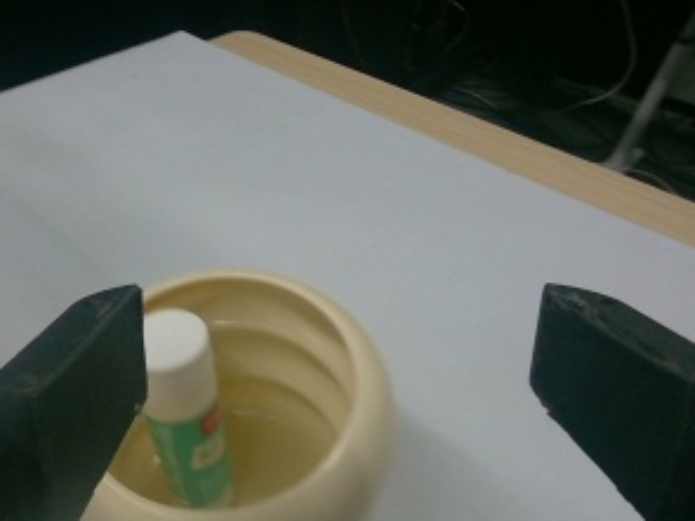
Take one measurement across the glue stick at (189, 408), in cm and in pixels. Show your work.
Real size ≈ 2.1 cm
Edge pixels: (147, 415), (217, 404)
Apparent size = sqrt((217 - 147)^2 + (415 - 404)^2) = 71 px
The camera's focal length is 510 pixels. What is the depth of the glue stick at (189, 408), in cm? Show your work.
Depth = focal length * real size / apparent size = 510 * 2.1 / 71 = 15.1 cm
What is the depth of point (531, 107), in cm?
152.1
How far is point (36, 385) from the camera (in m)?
0.063
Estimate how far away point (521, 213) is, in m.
0.356
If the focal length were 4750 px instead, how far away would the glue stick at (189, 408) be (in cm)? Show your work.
Depth = focal length * real size / apparent size = 4750 * 2.1 / 71 = 140.5 cm
